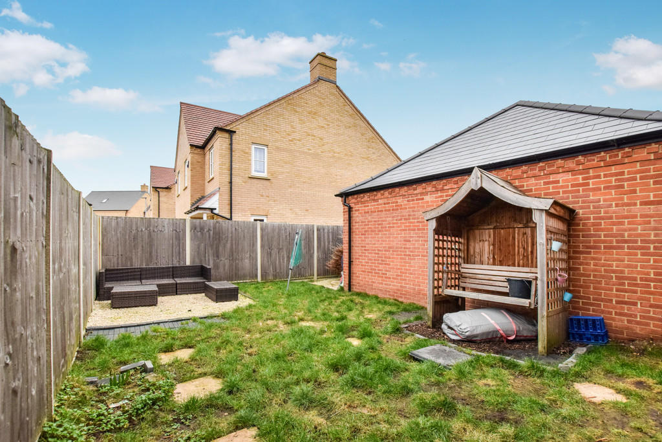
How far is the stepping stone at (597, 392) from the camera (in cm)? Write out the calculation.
Endpoints: (576, 389), (627, 399)
True size ≈ 43.3 cm
Size in the image = √((627 − 576)² + (399 − 389)²) = 52 px
Focal length ≈ 280 px
Distance = focal length × true size ÷ size in the image = 280 × 43.3 ÷ 52 = 233.2 cm
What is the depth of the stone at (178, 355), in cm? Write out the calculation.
Endpoints: (158, 358), (193, 352)
True size ≈ 39.0 cm
Size in the image = √((193 − 158)² + (358 − 352)²) = 36 px
Distance = focal length × true size ÷ size in the image = 280 × 39.0 ÷ 36 = 303.3 cm
